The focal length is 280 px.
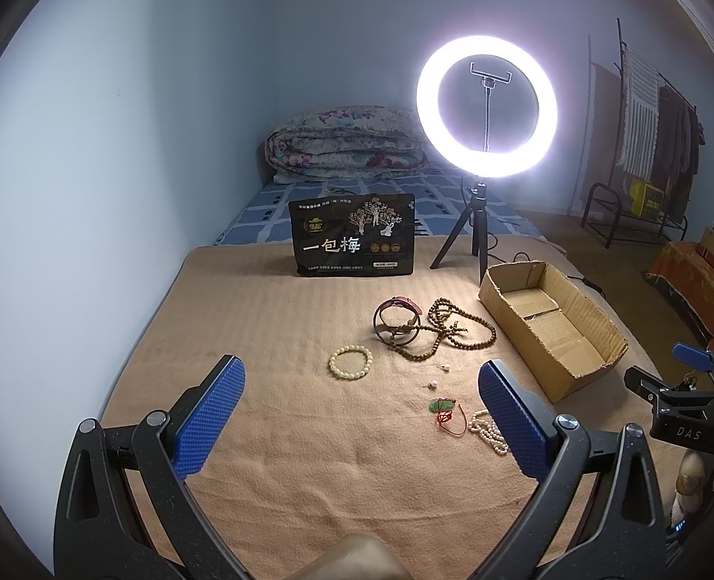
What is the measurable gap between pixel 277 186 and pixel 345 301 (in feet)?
2.849

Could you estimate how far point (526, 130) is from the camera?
37.8 centimetres

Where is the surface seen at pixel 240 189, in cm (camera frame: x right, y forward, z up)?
(-43.0, 93.7, 36.8)

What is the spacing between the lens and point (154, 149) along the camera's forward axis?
430mm

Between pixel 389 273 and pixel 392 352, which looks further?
pixel 389 273

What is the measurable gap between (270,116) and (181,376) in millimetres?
1320

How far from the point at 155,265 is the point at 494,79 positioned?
2.413 feet

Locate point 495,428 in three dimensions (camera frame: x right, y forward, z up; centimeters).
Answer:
(17.3, 29.3, -17.6)

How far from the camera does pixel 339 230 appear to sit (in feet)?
1.776

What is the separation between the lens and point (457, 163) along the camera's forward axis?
43.9 cm

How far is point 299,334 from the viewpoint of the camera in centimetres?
44.1

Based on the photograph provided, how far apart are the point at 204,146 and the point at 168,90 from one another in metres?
0.230

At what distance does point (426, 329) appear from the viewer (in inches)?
16.19

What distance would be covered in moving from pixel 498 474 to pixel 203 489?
34.1cm

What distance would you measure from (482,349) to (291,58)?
5.385 ft

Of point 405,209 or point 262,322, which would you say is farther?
point 405,209

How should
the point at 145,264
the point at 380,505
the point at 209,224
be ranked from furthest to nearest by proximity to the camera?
the point at 209,224 → the point at 145,264 → the point at 380,505

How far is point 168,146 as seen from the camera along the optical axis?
479mm

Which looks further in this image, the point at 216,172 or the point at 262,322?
the point at 216,172

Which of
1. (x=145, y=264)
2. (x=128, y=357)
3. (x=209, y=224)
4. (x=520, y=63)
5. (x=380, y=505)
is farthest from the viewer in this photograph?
(x=209, y=224)

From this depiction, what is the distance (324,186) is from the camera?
1.118 metres

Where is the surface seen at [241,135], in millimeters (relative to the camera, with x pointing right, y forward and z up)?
(-435, 884, 576)

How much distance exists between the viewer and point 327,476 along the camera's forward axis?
264 millimetres
